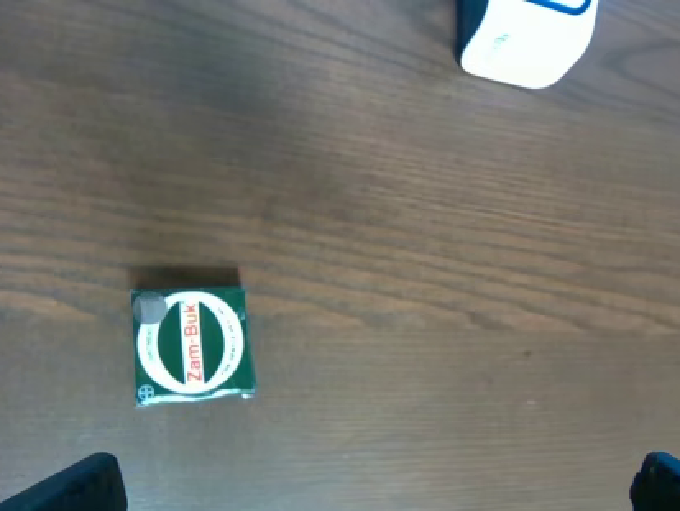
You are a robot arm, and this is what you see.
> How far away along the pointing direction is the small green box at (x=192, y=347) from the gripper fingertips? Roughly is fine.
The small green box at (x=192, y=347): 7 in.
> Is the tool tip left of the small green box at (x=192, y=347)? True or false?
false
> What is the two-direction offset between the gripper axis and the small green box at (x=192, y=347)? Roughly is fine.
Go 4 in left and 3 in down.
